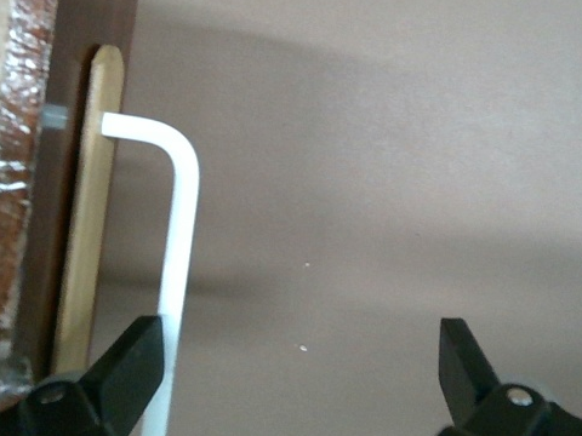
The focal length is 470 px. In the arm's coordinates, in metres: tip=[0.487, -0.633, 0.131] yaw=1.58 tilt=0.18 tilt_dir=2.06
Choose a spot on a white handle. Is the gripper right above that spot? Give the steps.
White handle: pixel (176, 234)
Spot straight below the gripper: (281, 261)
Error right in the image ≈ -0.040 m
Error up in the image ≈ 0.041 m
Image right, in the arm's axes = (cos(yaw), sin(yaw)) = (cos(1.58), sin(1.58)) = (-0.009, 1.000)
Image up, in the arm's axes = (-sin(yaw), cos(yaw)) = (-1.000, -0.009)
Move = error right × image right + error up × image up = -0.040 × (-0.009, 1.000) + 0.041 × (-1.000, -0.009) = (-0.041, -0.040) m
Goal = tip + move = (0.487, -0.633) + (-0.041, -0.040) = (0.446, -0.673) m
Length of the move = √((-0.041)² + (-0.040)²) = 0.057 m
Lined up (within 0.02 m)? 0.057 ≥ 0.02, so no
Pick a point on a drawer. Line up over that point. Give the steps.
Drawer: pixel (74, 112)
Spot straight below the gripper: (281, 261)
Error right in the image ≈ -0.062 m
Error up in the image ≈ 0.078 m
Image right, in the arm's axes = (cos(yaw), sin(yaw)) = (cos(1.58), sin(1.58)) = (-0.009, 1.000)
Image up, in the arm's axes = (-sin(yaw), cos(yaw)) = (-1.000, -0.009)
Move = error right × image right + error up × image up = -0.062 × (-0.009, 1.000) + 0.078 × (-1.000, -0.009) = (-0.077, -0.063) m
Goal = tip + move = (0.487, -0.633) + (-0.077, -0.063) = (0.410, -0.696) m
Length of the move = √((-0.077)² + (-0.063)²) = 0.099 m
Lined up already (within 0.02 m)? 0.099 ≥ 0.02, so no
